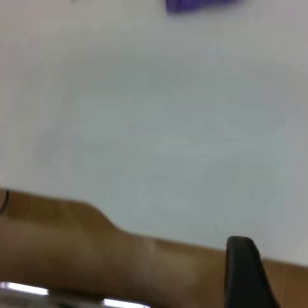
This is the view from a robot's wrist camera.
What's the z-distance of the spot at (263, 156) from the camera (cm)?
44.5

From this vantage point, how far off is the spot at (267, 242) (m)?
0.424

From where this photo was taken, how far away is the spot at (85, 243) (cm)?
47.7

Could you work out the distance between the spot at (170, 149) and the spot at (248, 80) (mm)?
126

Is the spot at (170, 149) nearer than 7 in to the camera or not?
no

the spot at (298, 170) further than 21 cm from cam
yes

